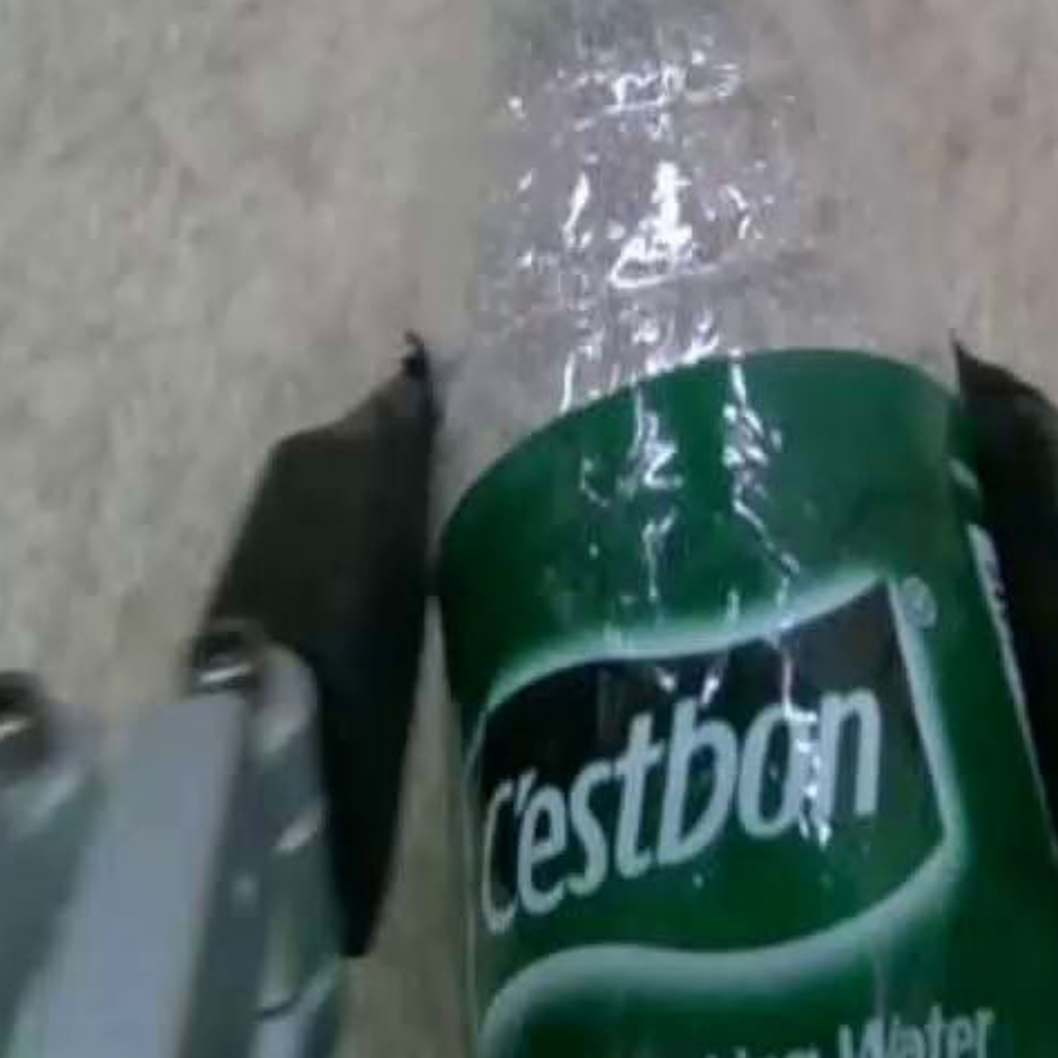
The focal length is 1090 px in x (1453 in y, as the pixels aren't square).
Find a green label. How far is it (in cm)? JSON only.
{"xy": [766, 918], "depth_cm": 7.9}
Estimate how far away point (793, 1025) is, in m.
0.08
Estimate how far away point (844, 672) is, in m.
0.08
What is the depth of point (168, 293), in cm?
15.4
